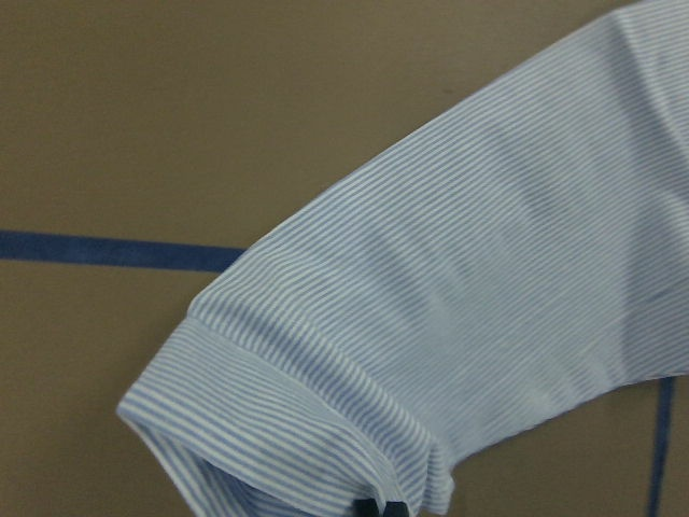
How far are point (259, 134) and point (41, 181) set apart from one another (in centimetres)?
8.2

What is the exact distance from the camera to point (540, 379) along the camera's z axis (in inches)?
9.43

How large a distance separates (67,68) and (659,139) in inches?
10.51

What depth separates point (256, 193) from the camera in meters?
0.20

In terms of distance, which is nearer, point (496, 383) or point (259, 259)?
point (259, 259)

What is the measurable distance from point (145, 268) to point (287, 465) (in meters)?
0.09

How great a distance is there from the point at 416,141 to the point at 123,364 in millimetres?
149

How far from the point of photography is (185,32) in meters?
0.20

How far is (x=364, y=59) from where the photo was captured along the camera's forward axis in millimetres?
216

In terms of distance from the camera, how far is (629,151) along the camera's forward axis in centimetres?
24.9

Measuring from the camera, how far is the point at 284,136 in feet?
0.68

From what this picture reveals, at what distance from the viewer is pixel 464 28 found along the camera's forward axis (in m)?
0.23

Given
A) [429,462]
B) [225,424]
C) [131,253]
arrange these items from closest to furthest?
1. [225,424]
2. [131,253]
3. [429,462]

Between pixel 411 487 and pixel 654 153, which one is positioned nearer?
pixel 411 487

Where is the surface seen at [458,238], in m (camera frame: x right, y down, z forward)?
(0.049, -0.010, 0.219)

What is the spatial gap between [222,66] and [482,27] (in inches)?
4.77

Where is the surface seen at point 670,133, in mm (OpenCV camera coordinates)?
(162, -64, 248)

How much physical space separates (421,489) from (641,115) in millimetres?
206

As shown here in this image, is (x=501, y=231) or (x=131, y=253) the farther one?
(x=501, y=231)

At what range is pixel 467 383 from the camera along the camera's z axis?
0.23 metres

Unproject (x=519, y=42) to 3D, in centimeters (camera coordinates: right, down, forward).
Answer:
(8.3, -10.4, 23.7)

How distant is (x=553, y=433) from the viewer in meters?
0.25

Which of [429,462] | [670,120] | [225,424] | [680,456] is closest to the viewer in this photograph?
[225,424]
